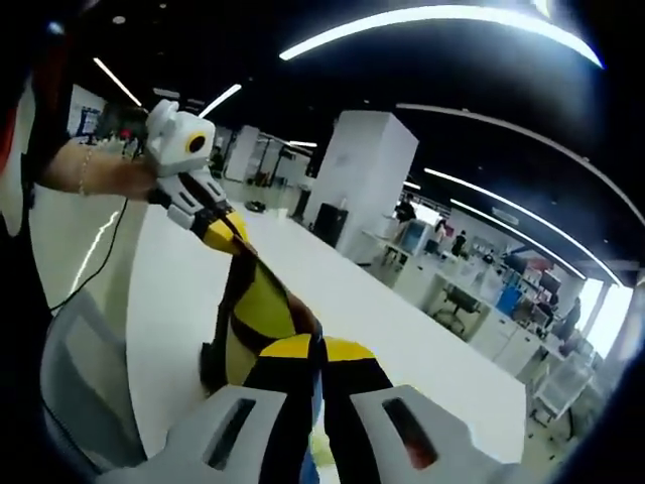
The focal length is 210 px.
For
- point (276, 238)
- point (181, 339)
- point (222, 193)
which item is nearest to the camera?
point (222, 193)

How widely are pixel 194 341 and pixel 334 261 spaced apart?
37.37 inches

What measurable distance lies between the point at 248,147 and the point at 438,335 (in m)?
6.563

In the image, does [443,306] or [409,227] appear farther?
[443,306]

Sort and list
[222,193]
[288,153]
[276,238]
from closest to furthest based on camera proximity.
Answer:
[222,193] → [276,238] → [288,153]

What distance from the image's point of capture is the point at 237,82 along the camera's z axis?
3.181 metres

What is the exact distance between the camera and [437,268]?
2.200 meters

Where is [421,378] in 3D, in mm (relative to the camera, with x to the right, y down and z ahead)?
(325, 427, 514)

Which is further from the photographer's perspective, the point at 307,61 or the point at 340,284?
the point at 307,61

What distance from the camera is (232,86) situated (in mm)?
3357

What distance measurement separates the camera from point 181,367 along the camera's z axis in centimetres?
31.9

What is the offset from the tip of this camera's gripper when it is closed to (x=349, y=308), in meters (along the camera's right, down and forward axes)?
(0.111, 0.203, 0.688)

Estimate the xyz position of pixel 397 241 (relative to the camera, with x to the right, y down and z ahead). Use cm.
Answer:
(102.2, -1.8, 263.0)

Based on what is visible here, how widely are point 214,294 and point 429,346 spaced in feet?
2.673

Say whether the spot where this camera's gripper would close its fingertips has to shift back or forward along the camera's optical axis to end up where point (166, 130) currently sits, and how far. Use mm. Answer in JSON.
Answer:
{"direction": "forward", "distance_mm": 33}

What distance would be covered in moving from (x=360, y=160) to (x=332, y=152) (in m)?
0.633

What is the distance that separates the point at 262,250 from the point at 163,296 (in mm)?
601

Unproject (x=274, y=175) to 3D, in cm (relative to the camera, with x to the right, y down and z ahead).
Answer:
(-131.1, -201.1, 612.2)

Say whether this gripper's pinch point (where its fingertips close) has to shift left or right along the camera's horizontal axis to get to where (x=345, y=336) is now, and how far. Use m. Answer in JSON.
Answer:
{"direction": "right", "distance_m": 0.075}

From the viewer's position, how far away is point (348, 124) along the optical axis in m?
3.145

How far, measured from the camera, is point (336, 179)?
10.638ft

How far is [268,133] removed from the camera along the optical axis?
6070 millimetres

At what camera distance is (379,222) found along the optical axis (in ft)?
9.087

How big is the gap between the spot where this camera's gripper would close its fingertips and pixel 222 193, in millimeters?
212

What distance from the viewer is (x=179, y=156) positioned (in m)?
0.183

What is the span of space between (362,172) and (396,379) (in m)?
2.839
